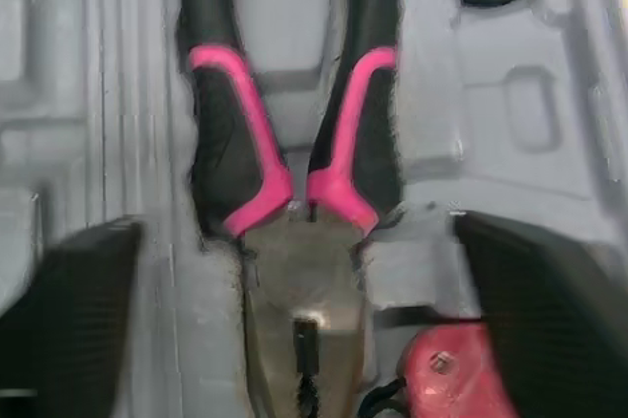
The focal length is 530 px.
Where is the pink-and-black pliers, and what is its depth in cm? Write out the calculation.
Position in the image: (300, 267)
Opposite edges: (193, 167), (400, 168)
Size in pixels = sqrt((400 - 193)^2 + (168 - 167)^2) = 207 px
Physical size ≈ 4.7 cm
Depth = focal length * physical size / size in pixels = 530 * 4.7 / 207 = 12.0 cm
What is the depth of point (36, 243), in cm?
12.2
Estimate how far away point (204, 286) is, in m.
0.12
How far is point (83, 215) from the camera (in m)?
0.13
